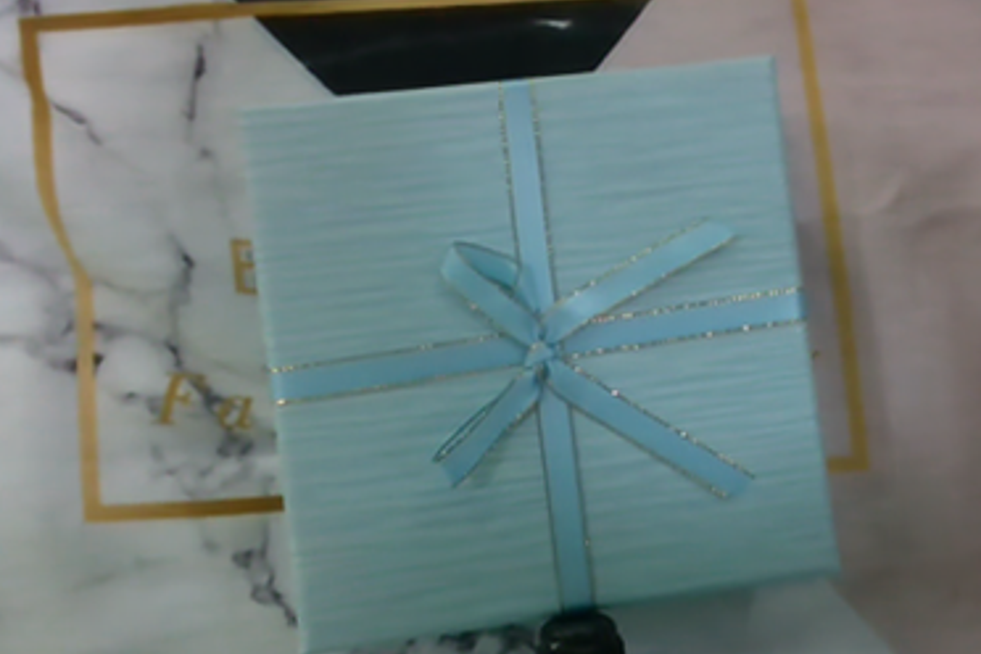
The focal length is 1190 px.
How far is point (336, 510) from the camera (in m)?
0.33
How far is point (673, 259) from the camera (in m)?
0.34
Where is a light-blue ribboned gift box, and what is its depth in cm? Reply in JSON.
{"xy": [528, 270], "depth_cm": 33.3}
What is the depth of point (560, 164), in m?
0.34
